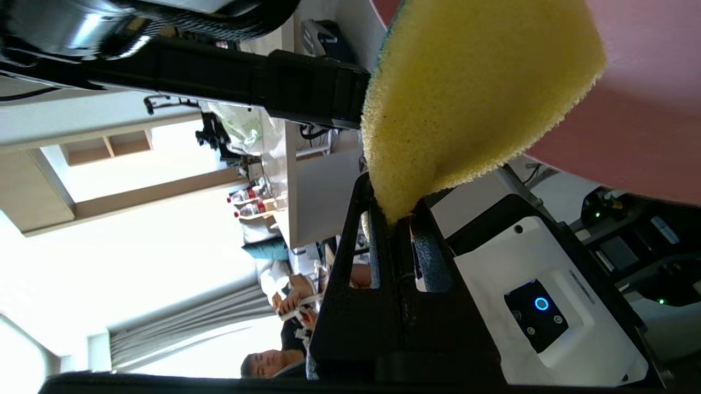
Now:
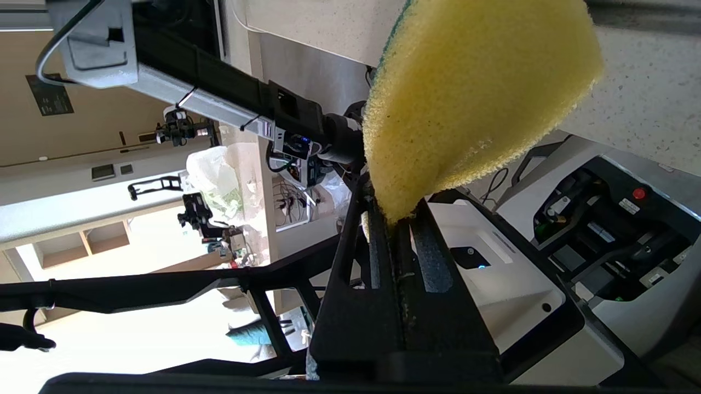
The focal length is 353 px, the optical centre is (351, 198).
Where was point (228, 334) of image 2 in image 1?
[243, 247]
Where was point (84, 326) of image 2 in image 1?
[110, 227]
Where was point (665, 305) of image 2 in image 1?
out of view
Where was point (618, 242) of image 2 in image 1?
[682, 245]
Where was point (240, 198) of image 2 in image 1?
[260, 128]
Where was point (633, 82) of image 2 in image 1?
out of view
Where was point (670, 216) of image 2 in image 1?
out of view
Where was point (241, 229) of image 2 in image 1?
[259, 158]
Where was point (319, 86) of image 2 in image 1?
out of view
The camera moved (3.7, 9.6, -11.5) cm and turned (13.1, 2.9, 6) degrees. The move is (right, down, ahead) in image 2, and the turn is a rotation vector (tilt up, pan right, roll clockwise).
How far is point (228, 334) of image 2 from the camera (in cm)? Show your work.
In image 1: (243, 247)
Lens distortion: small
Corrected for the turn = (243, 247) rotated by (-13.1, -2.9, -6) degrees = (226, 348)
Disparity in y = 348 - 334 = 14 px
Pixels from centre = 348 - 198 = 150 px
Depth = (focal length * move down - pixels from centre * move ahead) / disparity = (353 * 9.6 - 150 * (-11.5)) / 14 = (3388.8 - (-1725)) / 14 = 5113.8 / 14 = 365.3 cm
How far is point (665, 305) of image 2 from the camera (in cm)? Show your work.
In image 1: out of view, so can't triangulate
Depth by eye ~ 85.1 cm
